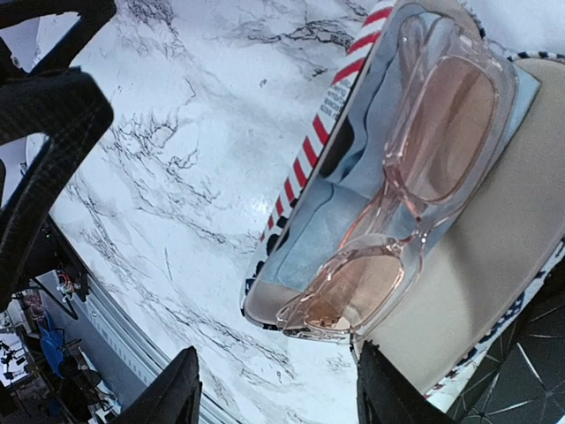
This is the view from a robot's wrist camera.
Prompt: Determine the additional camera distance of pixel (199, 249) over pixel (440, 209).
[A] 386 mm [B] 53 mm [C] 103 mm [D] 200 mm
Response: C

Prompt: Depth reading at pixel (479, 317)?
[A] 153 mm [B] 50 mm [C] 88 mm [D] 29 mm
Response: C

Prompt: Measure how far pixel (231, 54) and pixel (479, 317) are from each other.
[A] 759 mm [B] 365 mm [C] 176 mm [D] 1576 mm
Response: C

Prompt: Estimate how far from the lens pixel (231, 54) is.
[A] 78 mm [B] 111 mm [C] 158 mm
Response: C

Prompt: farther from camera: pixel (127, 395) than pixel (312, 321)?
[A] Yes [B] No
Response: A

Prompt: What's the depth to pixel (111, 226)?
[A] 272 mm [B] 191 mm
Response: A

